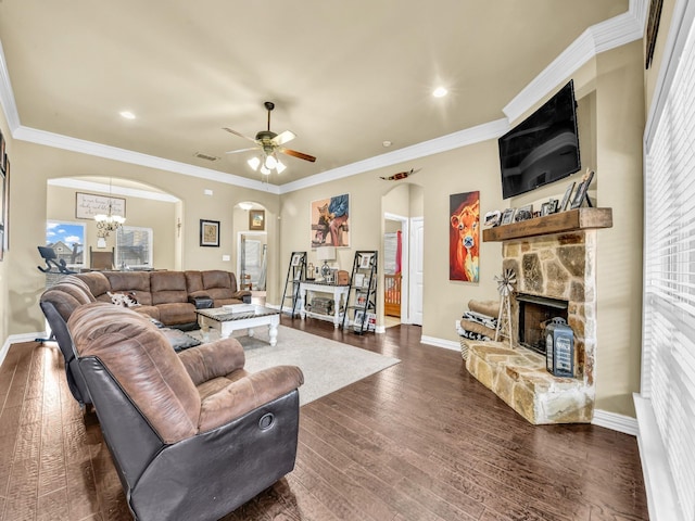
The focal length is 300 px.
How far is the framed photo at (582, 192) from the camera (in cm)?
226.6
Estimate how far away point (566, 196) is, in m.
2.451
